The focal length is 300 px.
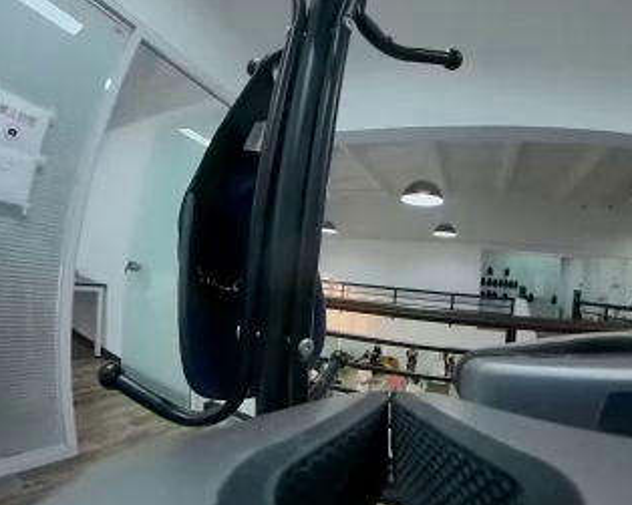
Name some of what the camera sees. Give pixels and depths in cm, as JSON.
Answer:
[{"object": "coat rack", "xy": [323, 127], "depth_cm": 21.3}]

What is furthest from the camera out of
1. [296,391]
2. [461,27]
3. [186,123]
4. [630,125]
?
[186,123]

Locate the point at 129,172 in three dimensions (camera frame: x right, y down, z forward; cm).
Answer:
(-147.4, -60.7, 225.4)

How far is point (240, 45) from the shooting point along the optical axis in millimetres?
2177

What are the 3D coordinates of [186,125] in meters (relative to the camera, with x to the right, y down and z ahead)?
(-1.044, -0.971, 2.270)

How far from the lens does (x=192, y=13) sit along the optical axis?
1749 mm

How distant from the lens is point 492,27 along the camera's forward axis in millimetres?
1524

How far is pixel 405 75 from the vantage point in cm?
188.9

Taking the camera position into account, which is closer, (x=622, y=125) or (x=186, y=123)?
(x=622, y=125)

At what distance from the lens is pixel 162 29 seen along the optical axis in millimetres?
1615

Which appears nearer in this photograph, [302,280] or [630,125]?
[302,280]

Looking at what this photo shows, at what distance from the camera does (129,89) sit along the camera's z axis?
178.3 centimetres

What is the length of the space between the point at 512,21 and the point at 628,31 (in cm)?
83.4

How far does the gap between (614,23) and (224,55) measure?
280.1 cm

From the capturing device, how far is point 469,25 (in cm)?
159.2

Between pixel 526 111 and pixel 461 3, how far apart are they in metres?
0.932

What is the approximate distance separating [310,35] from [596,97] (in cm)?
223.6

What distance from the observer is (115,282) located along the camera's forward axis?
102.97 inches
